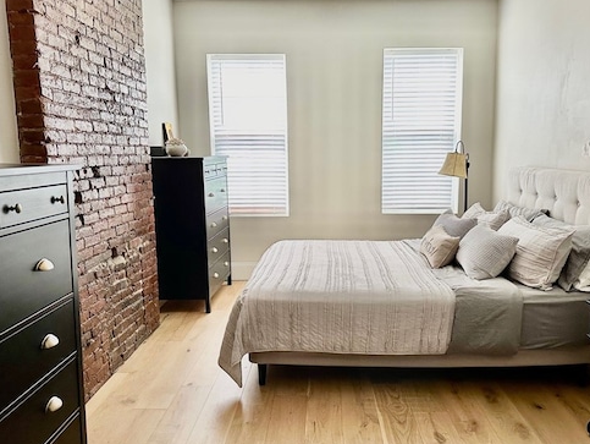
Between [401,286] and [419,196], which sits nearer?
[401,286]

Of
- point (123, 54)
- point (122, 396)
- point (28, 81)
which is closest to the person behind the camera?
point (28, 81)

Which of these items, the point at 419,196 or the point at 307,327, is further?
the point at 419,196

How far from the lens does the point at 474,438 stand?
222 centimetres

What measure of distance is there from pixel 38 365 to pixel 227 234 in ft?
10.6

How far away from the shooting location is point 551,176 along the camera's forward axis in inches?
130

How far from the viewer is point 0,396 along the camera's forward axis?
1413 mm

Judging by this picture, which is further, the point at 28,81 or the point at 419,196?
the point at 419,196

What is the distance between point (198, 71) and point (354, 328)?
3386 millimetres

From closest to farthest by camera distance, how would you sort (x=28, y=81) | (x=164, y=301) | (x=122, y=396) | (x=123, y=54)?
(x=28, y=81) < (x=122, y=396) < (x=123, y=54) < (x=164, y=301)

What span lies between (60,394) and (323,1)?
421cm

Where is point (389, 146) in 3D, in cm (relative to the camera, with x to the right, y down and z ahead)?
(93, -75, 498)

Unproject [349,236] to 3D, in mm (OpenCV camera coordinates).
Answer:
(562, 150, 5107)

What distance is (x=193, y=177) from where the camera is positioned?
154 inches

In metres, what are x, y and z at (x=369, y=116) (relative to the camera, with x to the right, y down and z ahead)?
(0.73, -1.03, 4.93)

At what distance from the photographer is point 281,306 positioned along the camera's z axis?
8.49 feet

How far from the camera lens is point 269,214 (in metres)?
5.15

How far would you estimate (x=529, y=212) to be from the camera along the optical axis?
340 centimetres

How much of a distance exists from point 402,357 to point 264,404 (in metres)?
0.76

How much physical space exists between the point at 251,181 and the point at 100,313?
2.56m

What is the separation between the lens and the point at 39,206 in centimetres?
161

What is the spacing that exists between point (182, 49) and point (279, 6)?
1.01 meters

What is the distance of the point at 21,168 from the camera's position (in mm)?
1511
